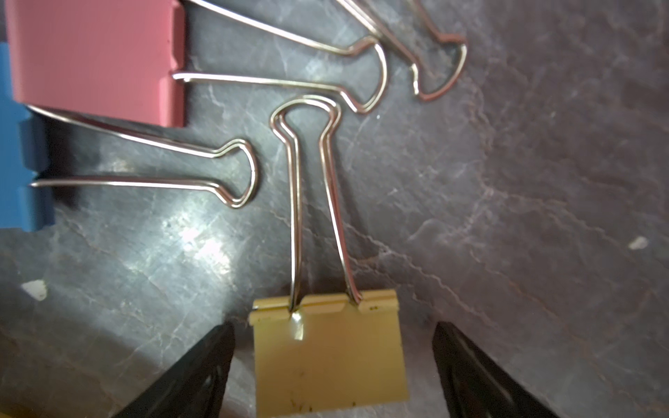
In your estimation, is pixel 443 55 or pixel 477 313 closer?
pixel 443 55

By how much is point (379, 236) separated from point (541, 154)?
0.07 metres

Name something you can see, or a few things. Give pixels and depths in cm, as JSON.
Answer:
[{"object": "pink clip", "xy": [94, 57], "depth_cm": 6.8}, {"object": "yellow clip", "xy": [329, 358], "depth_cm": 7.8}]

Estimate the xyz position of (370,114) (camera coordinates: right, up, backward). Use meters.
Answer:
(0.014, 0.030, -0.083)

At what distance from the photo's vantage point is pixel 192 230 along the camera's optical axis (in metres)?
0.09

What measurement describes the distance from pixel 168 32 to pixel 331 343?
0.345 ft

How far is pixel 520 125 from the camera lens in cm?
8.5

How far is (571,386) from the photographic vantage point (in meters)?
0.11

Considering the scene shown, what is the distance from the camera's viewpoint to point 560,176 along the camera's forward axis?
89mm

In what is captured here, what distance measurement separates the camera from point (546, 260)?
0.316ft

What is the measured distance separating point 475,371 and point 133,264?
127 millimetres

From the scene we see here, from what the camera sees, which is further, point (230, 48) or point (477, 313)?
point (477, 313)

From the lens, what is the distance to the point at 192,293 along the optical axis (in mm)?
95

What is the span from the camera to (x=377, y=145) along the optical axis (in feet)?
0.28

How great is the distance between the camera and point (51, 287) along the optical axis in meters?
0.09

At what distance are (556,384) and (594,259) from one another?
0.06 m

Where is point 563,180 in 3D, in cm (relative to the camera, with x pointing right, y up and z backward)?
(9.0, 0.9, -9.0)
